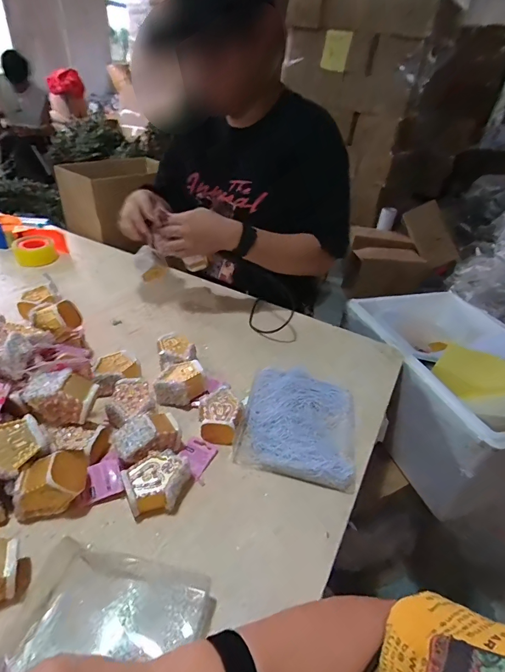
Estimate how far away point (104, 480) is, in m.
0.477
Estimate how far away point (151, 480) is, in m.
0.450
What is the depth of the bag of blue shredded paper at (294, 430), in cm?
60.2
